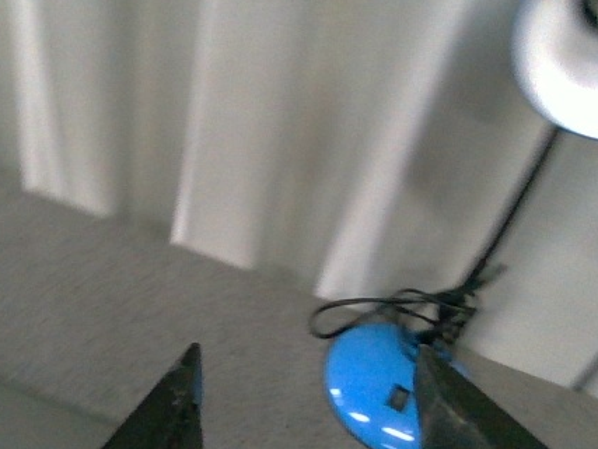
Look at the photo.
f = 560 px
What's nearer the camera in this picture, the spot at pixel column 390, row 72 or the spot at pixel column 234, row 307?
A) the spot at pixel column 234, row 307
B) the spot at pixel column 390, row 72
B
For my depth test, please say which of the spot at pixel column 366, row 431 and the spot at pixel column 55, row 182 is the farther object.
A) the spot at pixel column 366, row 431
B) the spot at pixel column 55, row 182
B
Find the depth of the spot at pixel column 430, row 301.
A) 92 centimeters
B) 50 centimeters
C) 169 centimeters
B
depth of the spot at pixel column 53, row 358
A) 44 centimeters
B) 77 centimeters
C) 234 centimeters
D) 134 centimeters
A
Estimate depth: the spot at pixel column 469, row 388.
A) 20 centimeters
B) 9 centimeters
B
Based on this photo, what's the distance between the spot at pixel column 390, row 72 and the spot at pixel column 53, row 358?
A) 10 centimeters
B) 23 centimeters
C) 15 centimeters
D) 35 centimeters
D
